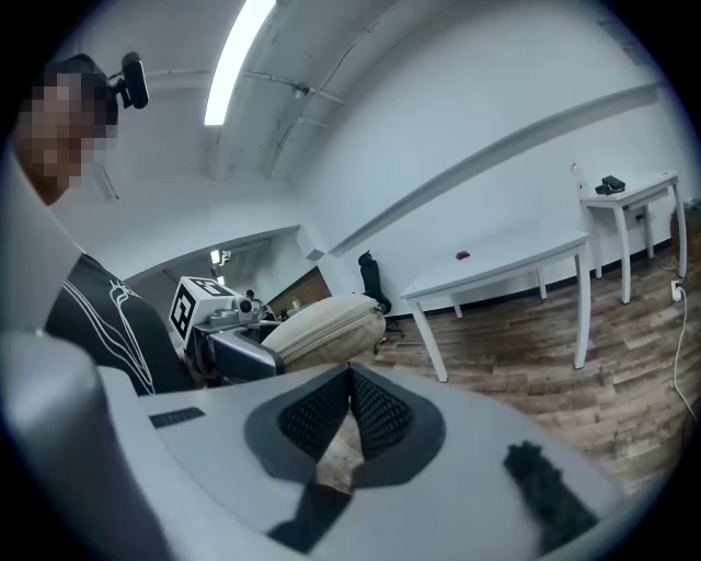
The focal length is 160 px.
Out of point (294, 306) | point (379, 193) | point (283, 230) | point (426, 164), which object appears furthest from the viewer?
point (294, 306)

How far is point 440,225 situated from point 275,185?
2.484m

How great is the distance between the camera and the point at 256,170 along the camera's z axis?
215.3cm

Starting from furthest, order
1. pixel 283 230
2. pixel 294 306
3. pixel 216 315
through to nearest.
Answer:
pixel 294 306 → pixel 283 230 → pixel 216 315

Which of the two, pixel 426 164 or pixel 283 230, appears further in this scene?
pixel 283 230

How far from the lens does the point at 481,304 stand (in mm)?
1573

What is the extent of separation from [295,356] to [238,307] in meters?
0.121

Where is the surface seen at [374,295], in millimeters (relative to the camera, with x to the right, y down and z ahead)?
(283, 213, 2093)

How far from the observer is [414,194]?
1570 millimetres

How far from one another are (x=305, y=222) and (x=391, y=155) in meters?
1.650

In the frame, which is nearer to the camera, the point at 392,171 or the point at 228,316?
the point at 228,316

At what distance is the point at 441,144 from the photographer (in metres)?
1.115

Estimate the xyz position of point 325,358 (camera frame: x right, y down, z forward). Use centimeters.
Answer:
(-2.1, 6.6, 12.7)

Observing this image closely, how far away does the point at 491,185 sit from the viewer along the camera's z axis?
1086mm

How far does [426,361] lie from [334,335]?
5.119 ft

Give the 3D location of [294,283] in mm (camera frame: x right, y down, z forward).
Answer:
(-1430, 114, 3961)

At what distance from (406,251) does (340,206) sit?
105.6 cm

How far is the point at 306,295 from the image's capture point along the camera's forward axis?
12.720 feet

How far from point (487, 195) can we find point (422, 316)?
124.7 cm

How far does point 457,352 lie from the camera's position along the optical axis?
1225 mm

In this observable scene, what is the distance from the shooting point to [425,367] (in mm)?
1271

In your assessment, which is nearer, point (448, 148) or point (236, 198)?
point (448, 148)

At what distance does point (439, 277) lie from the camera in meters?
0.918
